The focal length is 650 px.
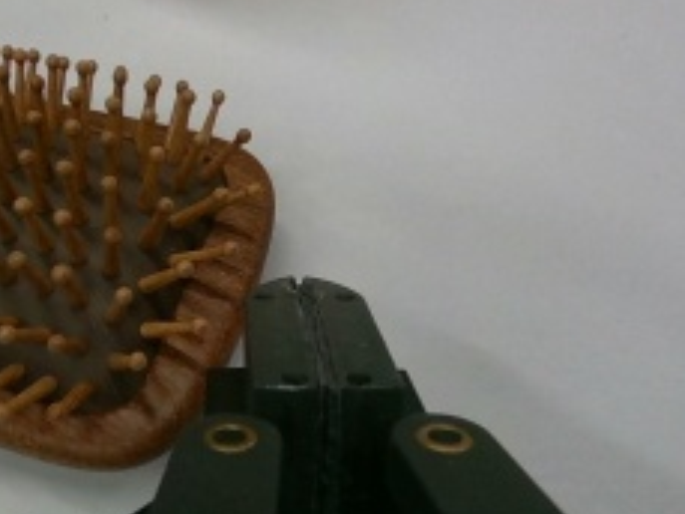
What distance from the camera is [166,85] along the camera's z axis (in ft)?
0.608

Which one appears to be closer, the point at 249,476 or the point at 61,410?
the point at 249,476

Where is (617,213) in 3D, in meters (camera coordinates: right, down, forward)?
(0.065, -0.010, 0.169)

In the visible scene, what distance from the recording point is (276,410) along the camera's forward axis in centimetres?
7.3

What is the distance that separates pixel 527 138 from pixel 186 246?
0.349 ft

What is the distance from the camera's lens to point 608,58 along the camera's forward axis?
0.205 meters

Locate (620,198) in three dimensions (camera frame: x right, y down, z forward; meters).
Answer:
(0.067, -0.014, 0.172)

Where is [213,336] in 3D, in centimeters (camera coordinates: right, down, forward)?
(-2.2, 1.3, 10.6)

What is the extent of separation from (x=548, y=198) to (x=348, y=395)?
113 millimetres

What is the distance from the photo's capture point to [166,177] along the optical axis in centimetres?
11.9

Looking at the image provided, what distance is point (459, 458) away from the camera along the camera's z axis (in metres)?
0.067

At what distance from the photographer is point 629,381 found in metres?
0.142

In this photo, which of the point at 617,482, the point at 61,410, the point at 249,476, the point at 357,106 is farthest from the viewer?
the point at 357,106

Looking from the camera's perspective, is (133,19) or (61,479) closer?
(61,479)

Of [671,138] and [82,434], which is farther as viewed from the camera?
[671,138]

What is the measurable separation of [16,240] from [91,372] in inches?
1.05

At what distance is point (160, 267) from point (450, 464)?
60 millimetres

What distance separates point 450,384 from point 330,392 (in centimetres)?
6.9

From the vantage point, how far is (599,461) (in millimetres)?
131

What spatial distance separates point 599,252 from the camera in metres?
0.161

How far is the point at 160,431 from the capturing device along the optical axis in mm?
110

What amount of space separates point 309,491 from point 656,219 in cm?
12.8

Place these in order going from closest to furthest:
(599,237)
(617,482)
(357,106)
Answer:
(617,482) → (599,237) → (357,106)
